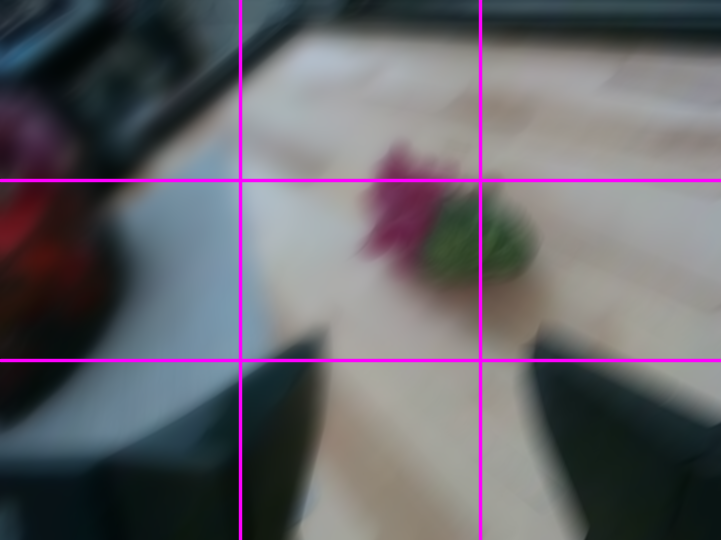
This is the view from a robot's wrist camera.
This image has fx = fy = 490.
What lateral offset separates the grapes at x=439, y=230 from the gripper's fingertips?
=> 1.8cm right
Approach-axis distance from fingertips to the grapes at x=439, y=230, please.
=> ~14.2cm
